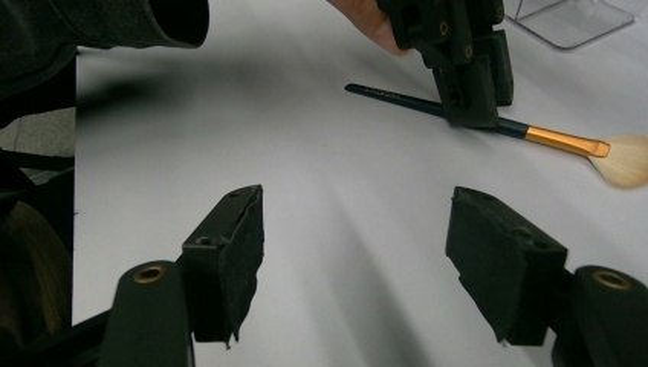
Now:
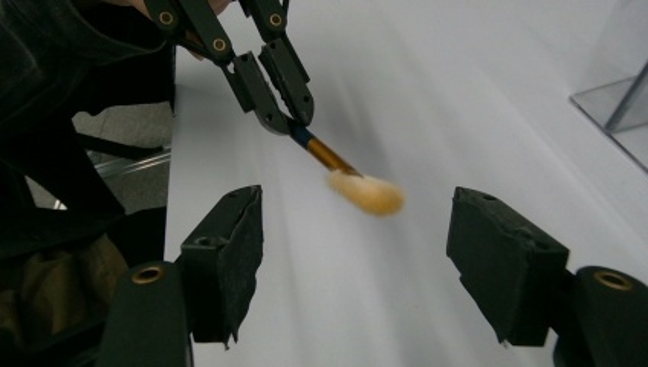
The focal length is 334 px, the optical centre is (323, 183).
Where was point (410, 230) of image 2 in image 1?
[316, 95]
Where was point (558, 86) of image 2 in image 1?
out of view
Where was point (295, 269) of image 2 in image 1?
[212, 146]
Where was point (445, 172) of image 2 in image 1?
[345, 49]
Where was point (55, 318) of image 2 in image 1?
out of view
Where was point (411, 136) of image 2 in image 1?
[314, 30]
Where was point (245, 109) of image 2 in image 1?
moved
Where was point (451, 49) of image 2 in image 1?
out of view
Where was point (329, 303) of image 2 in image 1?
[245, 163]
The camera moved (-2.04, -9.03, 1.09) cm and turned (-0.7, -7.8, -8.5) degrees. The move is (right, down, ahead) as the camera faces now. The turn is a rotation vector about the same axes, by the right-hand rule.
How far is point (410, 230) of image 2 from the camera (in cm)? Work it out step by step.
In image 1: (316, 95)
Lens distortion: small
With the camera's turn undone = (316, 95) rotated by (0.7, 7.8, 8.5) degrees = (375, 93)
Disparity in y = 93 - 230 = -137 px
Pixels from centre = 93 - 183 = -90 px
Depth = (focal length * move down - pixels from centre * move ahead) / disparity = (334 * (-9.03) - (-90) * 1.09) / (-137) = (-3016.02 - (-98.1)) / (-137) = -2917.92 / (-137) = 21.3 cm
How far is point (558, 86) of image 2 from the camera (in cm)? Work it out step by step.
In image 1: out of view, so can't triangulate
Depth: about 25.7 cm
